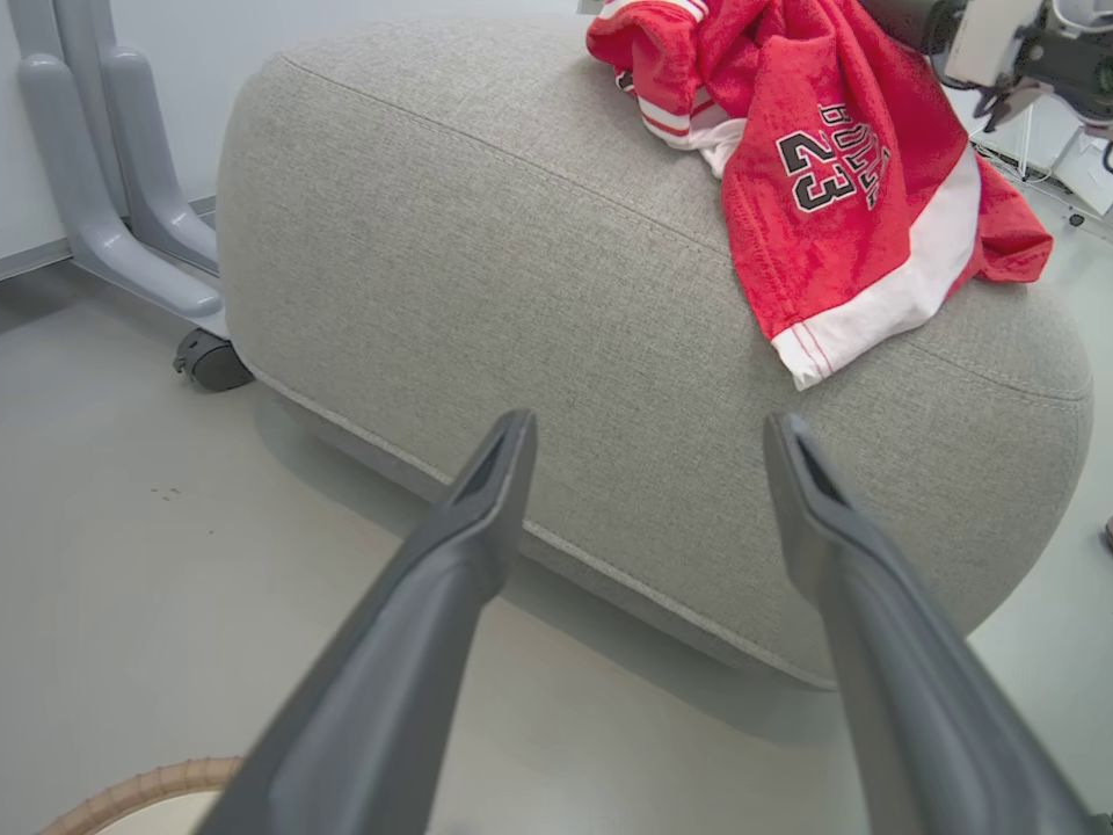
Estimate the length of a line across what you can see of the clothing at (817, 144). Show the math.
Actual size ≈ 12.1 cm
Endpoints: (723, 202), (933, 73)
Size in pixels = √((933 - 723)² + (202 - 73)²) = 246 px
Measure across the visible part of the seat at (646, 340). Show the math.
Actual size ≈ 51.7 cm
Endpoints: (231, 117), (1042, 553)
Size in pixels = √((1042 - 231)² + (553 - 117)²) = 921 px
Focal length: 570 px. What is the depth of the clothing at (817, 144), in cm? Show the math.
Distance from the camera = focal length × actual size / size in pixels = 570 × 12.1 / 246 = 28.0 cm
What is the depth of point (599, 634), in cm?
45.5
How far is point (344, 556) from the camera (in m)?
0.439
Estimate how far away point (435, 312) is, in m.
0.308
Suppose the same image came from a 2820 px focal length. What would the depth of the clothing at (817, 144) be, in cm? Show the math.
Distance from the camera = focal length × actual size / size in pixels = 2820 × 12.1 / 246 = 138.7 cm
